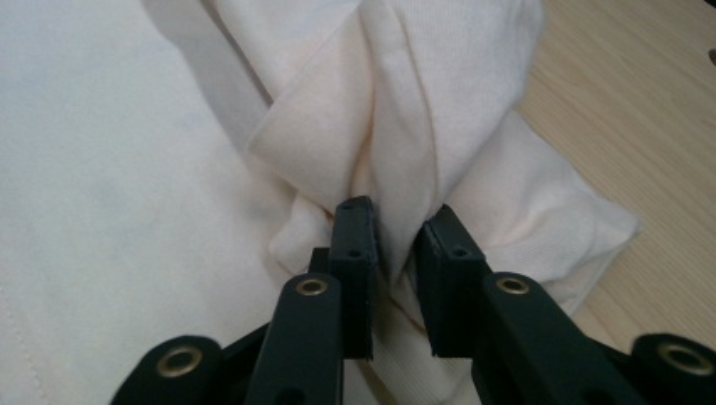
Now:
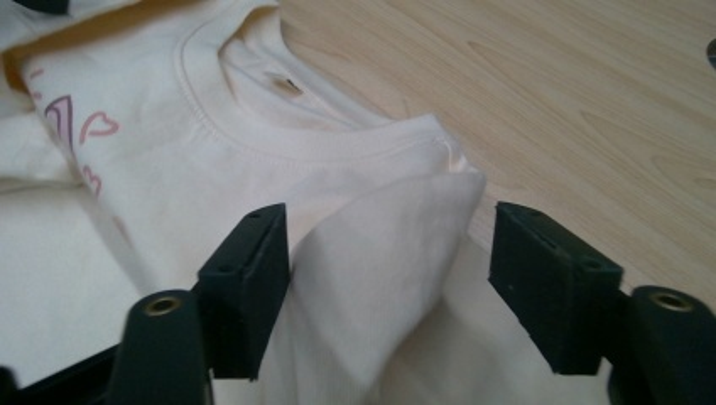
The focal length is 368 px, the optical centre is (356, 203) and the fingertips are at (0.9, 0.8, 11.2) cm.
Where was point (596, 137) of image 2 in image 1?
[633, 75]
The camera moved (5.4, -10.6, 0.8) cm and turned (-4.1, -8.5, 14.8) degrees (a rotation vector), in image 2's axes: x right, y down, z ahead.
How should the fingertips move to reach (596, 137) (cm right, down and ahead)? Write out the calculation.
In image 1: (633, 75)
Lens distortion: small
With the camera's turn undone = (633, 75) rotated by (4.1, 8.5, -14.8) degrees = (687, -62)
Disparity in y = -62 - 137 = -199 px
Pixels from centre = -62 - 203 = -265 px
Depth = (focal length * move down - pixels from centre * move ahead) / disparity = (368 * (-10.6) - (-265) * 0.8) / (-199) = (-3900.8 - (-212)) / (-199) = -3688.8 / (-199) = 18.5 cm
Right of the camera ≈ 12.2 cm
Down from the camera ≈ -3.4 cm
From the fingertips = (right, down, depth) - fingertips = (12.2, -3.4, 18.5) - (0.9, 0.8, 11.2) = (11.3, -4.2, 7.3) cm
Between the fingers? no
